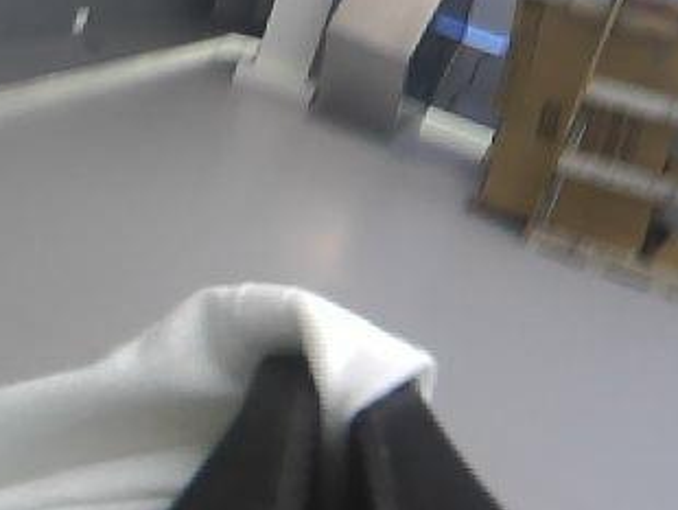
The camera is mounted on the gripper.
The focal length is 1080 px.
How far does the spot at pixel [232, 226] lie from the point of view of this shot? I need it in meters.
3.630

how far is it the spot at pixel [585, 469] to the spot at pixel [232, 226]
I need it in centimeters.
142.3

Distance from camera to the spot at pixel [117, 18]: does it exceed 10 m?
No

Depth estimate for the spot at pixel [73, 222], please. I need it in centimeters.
329.7

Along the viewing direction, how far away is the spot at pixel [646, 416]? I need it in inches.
125.9

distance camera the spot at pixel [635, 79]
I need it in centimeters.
406.4

